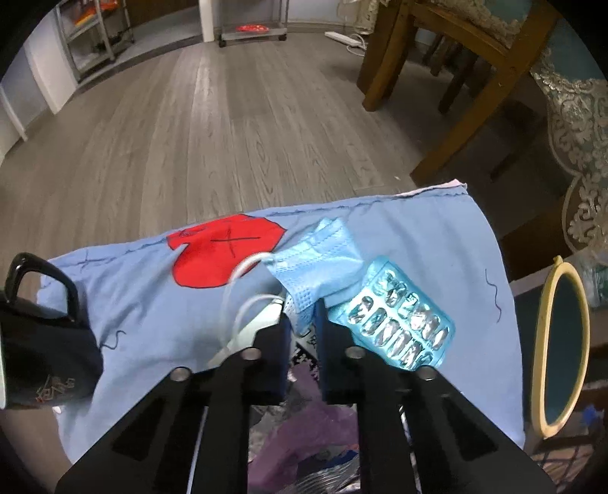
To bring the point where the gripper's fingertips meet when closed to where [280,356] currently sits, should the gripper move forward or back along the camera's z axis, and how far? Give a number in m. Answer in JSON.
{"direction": "back", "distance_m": 0.051}

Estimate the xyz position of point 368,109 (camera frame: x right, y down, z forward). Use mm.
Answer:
(197, -439, 611)

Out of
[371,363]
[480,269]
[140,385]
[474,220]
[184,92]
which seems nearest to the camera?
[371,363]

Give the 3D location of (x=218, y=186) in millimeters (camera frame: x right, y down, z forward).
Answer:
(-185, -140, 465)

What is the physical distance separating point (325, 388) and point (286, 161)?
50.6 cm

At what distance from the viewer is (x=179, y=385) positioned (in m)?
0.06

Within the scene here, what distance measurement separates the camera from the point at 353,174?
508 mm

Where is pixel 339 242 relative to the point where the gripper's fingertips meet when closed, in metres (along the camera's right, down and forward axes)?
(0.022, -0.040, 0.014)

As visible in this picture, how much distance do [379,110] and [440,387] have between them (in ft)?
2.55

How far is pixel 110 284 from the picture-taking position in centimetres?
13.4

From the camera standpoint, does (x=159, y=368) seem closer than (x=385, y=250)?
Yes

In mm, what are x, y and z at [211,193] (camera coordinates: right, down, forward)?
(-196, -122, 457)

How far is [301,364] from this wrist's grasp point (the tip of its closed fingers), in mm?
32

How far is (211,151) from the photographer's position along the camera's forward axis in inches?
19.66

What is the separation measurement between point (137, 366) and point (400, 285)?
0.21m

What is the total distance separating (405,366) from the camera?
14.6cm

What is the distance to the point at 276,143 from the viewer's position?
0.52 metres

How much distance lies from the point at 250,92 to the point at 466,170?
2.371 feet

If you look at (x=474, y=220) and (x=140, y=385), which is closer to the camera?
(x=140, y=385)

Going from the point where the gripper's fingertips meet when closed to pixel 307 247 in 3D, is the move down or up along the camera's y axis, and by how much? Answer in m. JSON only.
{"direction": "up", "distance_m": 0.037}

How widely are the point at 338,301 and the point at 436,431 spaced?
108mm

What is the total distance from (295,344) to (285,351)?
4.8cm

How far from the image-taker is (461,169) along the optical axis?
0.57m

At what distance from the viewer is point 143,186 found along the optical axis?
0.45m

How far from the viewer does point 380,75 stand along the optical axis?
0.51m

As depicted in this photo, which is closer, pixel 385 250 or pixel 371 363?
pixel 371 363

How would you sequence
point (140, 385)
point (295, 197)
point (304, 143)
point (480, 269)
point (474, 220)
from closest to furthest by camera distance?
point (140, 385)
point (480, 269)
point (474, 220)
point (295, 197)
point (304, 143)
